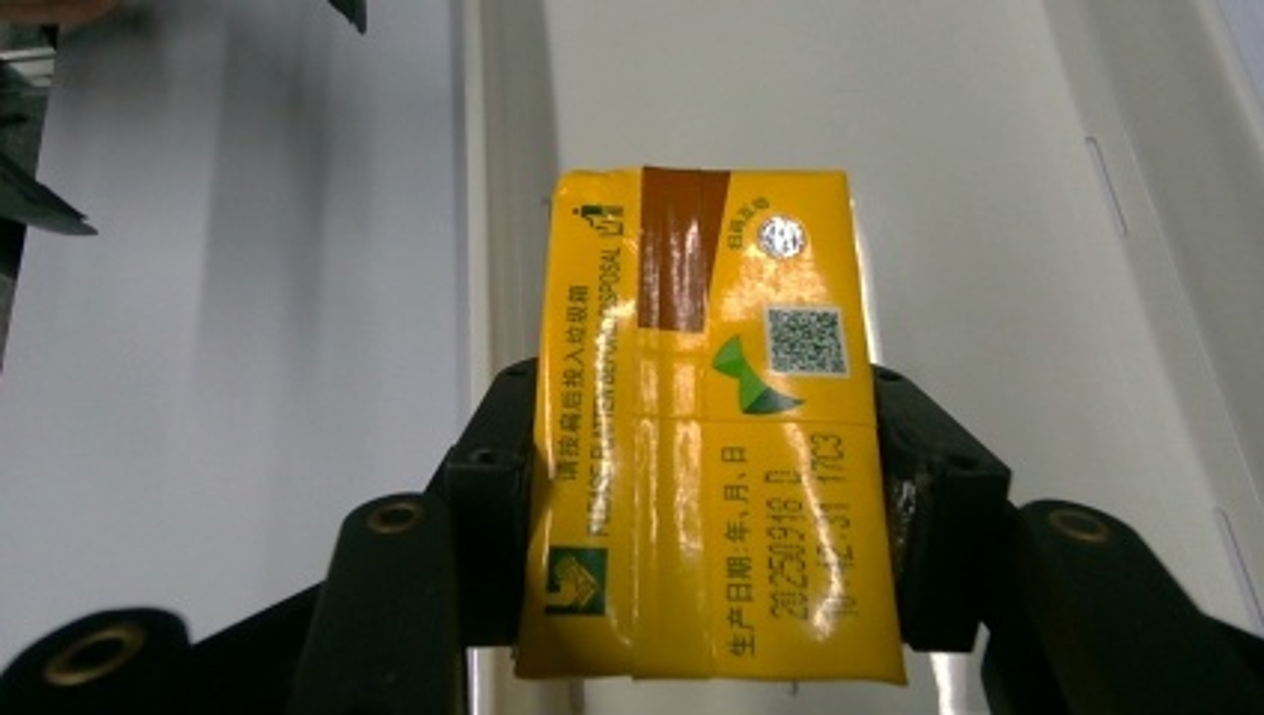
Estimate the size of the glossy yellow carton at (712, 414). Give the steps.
Real size ≈ 6.3 cm
Opposite edges: (709, 675), (716, 174)
Size in pixels = √((716 − 709)² + (675 − 174)²) = 501 px
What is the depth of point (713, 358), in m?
0.081
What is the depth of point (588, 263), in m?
0.086
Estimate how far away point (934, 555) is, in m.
0.072
